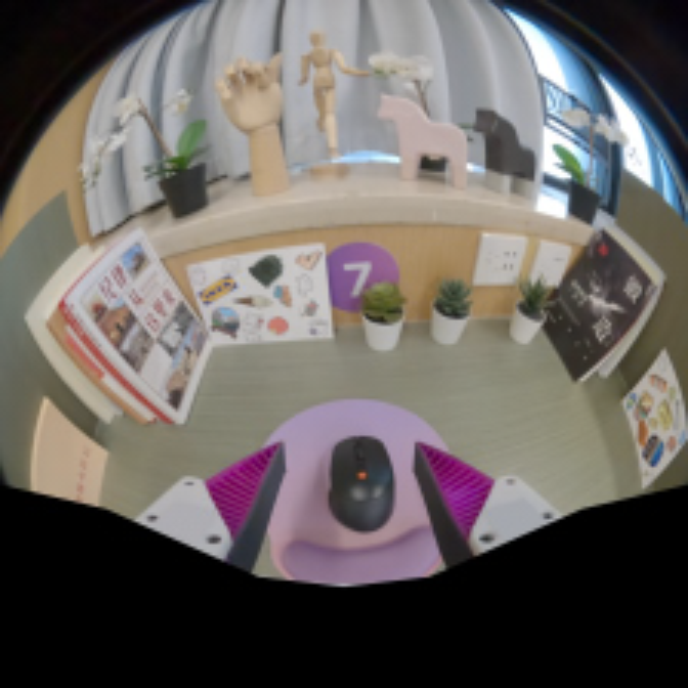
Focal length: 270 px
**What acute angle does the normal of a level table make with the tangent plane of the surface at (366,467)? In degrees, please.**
73

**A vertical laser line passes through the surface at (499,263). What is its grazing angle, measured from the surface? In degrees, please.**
1

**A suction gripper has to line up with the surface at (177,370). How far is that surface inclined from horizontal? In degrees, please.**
76

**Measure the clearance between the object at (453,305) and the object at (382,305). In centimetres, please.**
4

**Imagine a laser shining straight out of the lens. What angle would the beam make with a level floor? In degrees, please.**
46

